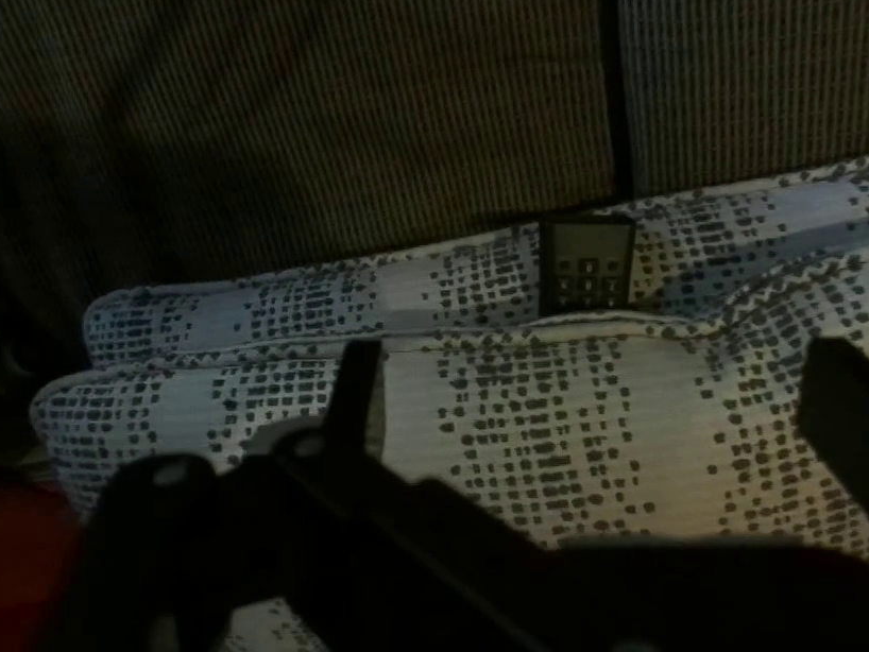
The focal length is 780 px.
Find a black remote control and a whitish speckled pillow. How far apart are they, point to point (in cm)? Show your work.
Black remote control: pixel (586, 263), depth: about 42.1 cm
Whitish speckled pillow: pixel (531, 441), depth: about 35.1 cm
Difference across the image: about 8.9 cm
Depth difference = 42.1 - 35.1 = 7.0 cm
Straight-line distance = sqrt(difference across the image^2 + depth difference^2) = sqrt(8.9^2 + 7.0^2) = 11.3 cm
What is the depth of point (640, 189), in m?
0.476
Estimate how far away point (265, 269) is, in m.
0.526
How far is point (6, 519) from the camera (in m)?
0.552
